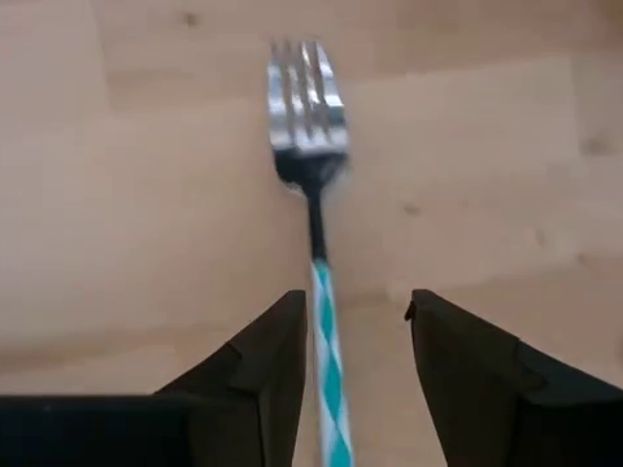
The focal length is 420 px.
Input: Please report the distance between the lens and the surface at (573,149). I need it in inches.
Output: around 7in
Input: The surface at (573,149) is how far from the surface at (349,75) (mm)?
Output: around 103mm
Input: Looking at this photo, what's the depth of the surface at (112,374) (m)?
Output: around 0.17m
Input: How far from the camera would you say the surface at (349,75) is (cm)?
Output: around 17cm
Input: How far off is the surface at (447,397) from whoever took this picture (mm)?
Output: around 81mm
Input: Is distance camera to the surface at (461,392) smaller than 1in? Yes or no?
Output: no
